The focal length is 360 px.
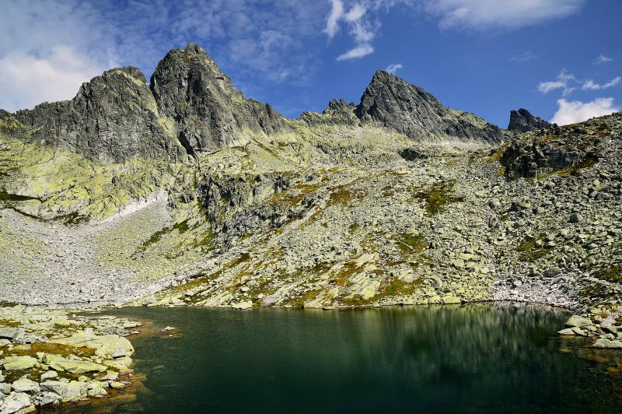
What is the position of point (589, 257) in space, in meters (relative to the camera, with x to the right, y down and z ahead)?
(43.95, 7.91, 56.97)

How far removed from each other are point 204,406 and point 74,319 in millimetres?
48731

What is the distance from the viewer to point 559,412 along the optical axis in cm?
2402

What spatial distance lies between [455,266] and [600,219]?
2591cm

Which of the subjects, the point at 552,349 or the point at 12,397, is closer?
the point at 12,397

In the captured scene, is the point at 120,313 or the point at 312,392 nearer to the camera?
the point at 312,392

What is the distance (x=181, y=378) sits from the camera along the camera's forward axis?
3572 centimetres

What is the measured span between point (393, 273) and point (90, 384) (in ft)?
182

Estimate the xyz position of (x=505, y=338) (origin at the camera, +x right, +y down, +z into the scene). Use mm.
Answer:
(22541, 15162, 41812)

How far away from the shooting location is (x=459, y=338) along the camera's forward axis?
4341cm

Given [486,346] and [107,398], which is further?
[486,346]

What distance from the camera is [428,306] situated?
2512 inches

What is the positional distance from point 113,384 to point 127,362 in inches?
302

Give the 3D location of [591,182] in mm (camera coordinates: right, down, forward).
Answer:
(59206, -5173, 76312)

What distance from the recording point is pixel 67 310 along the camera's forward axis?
79.4m

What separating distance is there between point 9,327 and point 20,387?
17225mm

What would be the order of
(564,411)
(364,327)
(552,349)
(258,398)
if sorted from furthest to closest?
1. (364,327)
2. (552,349)
3. (258,398)
4. (564,411)

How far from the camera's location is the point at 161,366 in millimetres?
40156

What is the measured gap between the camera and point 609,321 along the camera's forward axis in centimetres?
4109

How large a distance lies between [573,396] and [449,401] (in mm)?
8631

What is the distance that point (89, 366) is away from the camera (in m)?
35.7

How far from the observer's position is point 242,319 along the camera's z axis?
213 feet

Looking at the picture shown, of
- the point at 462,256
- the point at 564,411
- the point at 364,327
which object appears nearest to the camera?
the point at 564,411
